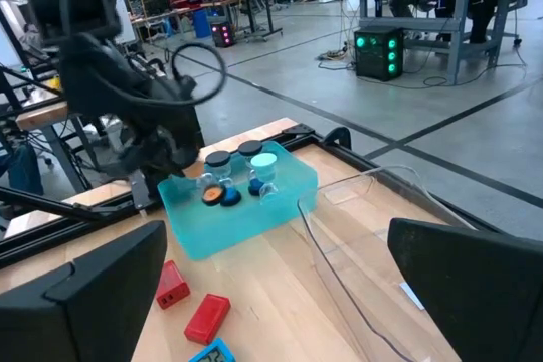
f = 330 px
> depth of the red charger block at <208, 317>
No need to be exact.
Approximately 41 cm
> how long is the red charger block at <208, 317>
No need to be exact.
Approximately 6 cm
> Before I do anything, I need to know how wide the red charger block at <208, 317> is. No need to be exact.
Approximately 4 cm
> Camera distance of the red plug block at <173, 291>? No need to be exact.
Approximately 45 cm
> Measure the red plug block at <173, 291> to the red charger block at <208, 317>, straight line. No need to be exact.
Approximately 7 cm
